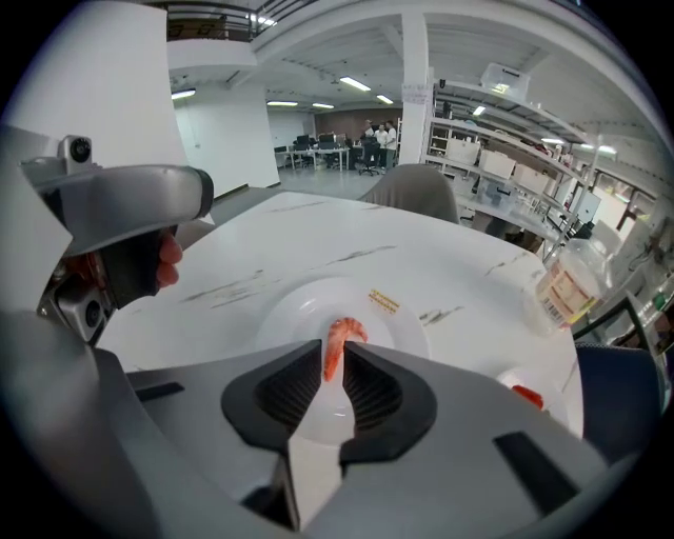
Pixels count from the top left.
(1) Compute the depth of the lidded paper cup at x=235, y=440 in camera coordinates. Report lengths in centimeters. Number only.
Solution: not in view
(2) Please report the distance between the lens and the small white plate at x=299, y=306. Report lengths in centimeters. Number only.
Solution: 17.2
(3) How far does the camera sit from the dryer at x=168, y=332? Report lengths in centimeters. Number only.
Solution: not in view
